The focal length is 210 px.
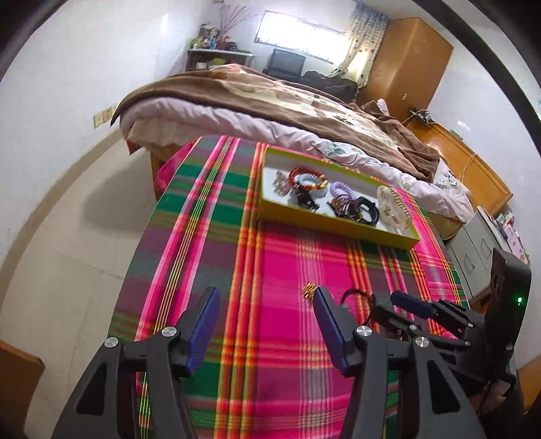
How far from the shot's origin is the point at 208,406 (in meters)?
0.118

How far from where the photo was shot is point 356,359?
65 mm

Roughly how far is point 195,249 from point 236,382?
0.451 feet

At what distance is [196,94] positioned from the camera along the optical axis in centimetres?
58.4

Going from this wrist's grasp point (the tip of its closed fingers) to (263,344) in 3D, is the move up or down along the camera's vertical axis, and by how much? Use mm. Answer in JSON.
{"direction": "down", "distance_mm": 61}

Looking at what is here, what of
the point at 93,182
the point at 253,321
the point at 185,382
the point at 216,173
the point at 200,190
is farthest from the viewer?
the point at 93,182

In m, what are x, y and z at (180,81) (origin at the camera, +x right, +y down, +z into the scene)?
(-0.344, -0.604, 0.591)

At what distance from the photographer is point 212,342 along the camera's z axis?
6.13 inches

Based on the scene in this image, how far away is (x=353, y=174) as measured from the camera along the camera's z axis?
0.371 metres

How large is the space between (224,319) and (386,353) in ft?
0.469

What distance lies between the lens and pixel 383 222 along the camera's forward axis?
1.107 ft

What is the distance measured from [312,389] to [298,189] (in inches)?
9.97

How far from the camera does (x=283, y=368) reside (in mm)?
154

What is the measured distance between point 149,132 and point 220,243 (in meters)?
0.623

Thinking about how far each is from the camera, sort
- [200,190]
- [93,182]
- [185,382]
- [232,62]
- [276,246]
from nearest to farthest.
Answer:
[185,382]
[276,246]
[200,190]
[93,182]
[232,62]

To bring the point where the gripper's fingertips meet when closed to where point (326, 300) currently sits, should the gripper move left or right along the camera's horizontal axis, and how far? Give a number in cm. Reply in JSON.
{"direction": "right", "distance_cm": 3.1}

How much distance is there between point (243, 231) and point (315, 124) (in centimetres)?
73.9

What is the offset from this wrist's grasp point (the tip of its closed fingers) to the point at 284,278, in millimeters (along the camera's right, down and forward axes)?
(18, 10, 87)

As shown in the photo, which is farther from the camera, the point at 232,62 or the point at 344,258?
the point at 232,62

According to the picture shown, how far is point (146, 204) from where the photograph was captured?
2.814ft

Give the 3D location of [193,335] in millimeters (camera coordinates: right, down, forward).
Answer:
(-31, 41, 75)

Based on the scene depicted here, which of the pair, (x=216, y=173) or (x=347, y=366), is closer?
(x=347, y=366)

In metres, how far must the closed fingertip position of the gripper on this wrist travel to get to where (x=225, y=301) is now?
0.071

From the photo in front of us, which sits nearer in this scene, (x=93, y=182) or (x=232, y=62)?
(x=93, y=182)

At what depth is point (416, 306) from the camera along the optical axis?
0.583 feet

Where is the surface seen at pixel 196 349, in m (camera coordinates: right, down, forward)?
(-0.030, 0.047, 0.074)

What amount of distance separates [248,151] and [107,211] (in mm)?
833
